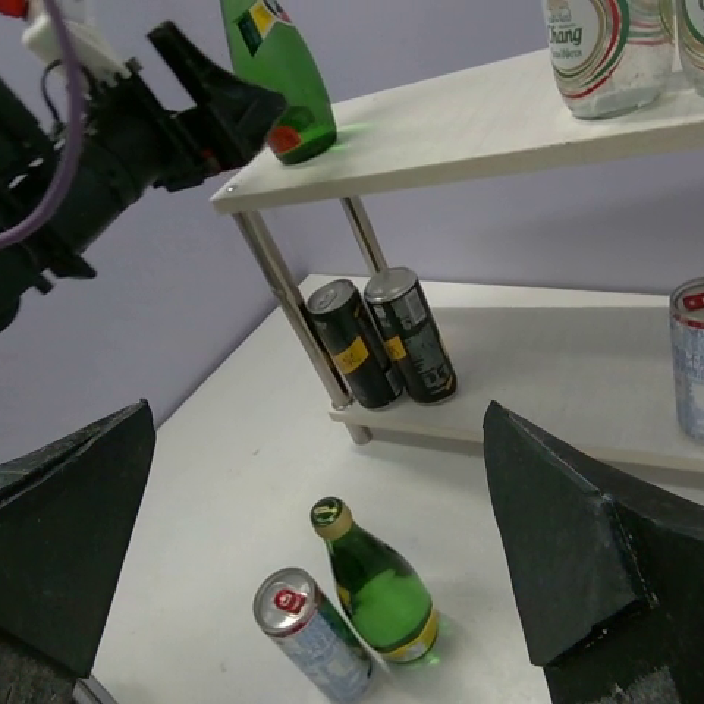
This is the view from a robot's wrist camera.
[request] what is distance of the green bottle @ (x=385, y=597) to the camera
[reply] Approx. 440 millimeters
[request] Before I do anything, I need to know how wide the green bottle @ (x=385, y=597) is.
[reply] Approx. 59 millimeters
